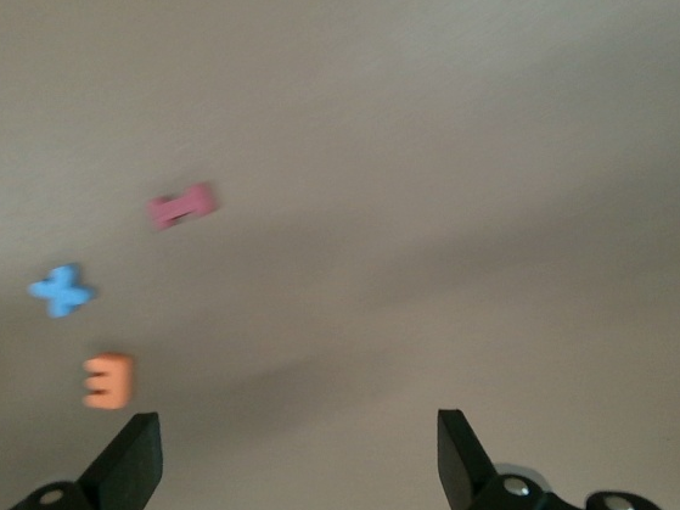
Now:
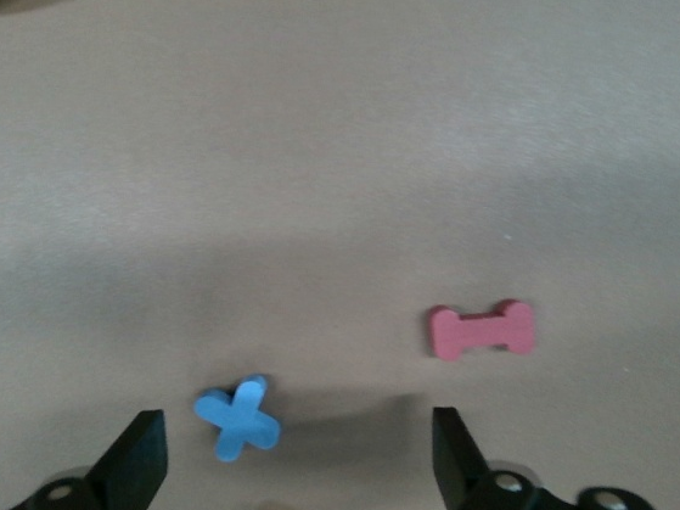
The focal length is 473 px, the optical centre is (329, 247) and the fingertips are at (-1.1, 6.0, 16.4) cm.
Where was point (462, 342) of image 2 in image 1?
[164, 217]
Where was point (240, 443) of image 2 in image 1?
[63, 304]
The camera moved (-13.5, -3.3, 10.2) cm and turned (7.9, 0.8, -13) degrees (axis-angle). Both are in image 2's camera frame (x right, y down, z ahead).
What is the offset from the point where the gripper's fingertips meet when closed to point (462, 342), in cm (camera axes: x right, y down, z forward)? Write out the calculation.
In image 1: (164, 217)
Lens distortion: small
Without the rotation = (164, 217) rotated by (-7.9, -0.8, 13) degrees = (161, 245)
Disparity in x = 161 - 462 = -301 px
Pixels from centre = 161 - 329 = -168 px
Depth = (focal length * move right - pixels from centre * move ahead) / disparity = (473 * (-13.5) - (-168) * 10.2) / (-301) = (-6385.5 - (-1713.6)) / (-301) = -4671.9 / (-301) = 15.5 cm
Right of the camera = (x - centre x) * depth / focal length = (462 - 329) * 15.5 / 473 = 4.4 cm
Down from the camera = (y - centre y) * depth / focal length = (342 - 247) * 15.5 / 473 = 3.1 cm
Offset = (right, down, depth) - fingertips = (4.4, 3.1, 15.5) - (-1.1, 6.0, 16.4) = (5.5, -2.9, -0.9) cm
Would the fingertips close on that exact spot? no
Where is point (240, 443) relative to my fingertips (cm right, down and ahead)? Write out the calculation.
In image 1: (63, 304)
Lens distortion: small
Without the rotation = (63, 304) rotated by (-7.9, -0.8, 13) degrees = (36, 307)
Disparity in x = 36 - 240 = -204 px
Pixels from centre = 36 - 329 = -293 px
Depth = (focal length * move right - pixels from centre * move ahead) / disparity = (473 * (-13.5) - (-293) * 10.2) / (-204) = (-6385.5 - (-2988.6)) / (-204) = -3396.9 / (-204) = 16.7 cm
Right of the camera = (x - centre x) * depth / focal length = (240 - 329) * 16.7 / 473 = -3.1 cm
Down from the camera = (y - centre y) * depth / focal length = (443 - 247) * 16.7 / 473 = 6.9 cm
Offset = (right, down, depth) - fingertips = (-3.1, 6.9, 16.7) - (-1.1, 6.0, 16.4) = (-2.0, 0.9, 0.3) cm
Would the fingertips close on that exact spot? maybe
